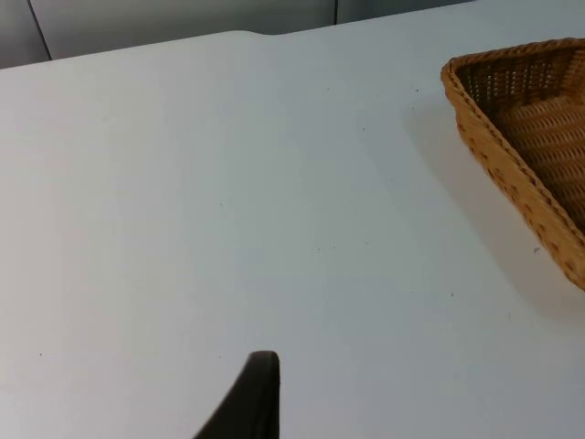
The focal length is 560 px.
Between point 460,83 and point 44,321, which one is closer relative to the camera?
point 44,321

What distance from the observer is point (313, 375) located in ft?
1.42

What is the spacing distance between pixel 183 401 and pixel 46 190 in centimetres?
27.8

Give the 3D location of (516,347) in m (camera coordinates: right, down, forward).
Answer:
(0.174, 0.093, 0.445)

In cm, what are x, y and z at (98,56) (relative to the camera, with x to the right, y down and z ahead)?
(-25.5, -22.4, 73.0)

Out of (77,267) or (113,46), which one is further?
(113,46)

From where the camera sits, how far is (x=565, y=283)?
1.592 feet

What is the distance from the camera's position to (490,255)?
506mm

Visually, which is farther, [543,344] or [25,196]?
[25,196]

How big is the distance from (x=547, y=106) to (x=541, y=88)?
2.1 centimetres

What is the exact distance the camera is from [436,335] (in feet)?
1.49

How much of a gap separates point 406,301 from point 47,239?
0.33 meters

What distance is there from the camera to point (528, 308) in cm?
46.8

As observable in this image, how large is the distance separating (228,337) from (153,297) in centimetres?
7.8

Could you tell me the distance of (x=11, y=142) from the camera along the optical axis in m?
0.62

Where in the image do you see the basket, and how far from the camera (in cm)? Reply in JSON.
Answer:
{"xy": [512, 165], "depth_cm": 50.8}

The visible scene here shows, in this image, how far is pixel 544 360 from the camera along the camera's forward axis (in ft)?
1.44

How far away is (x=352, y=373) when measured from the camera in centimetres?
43.2
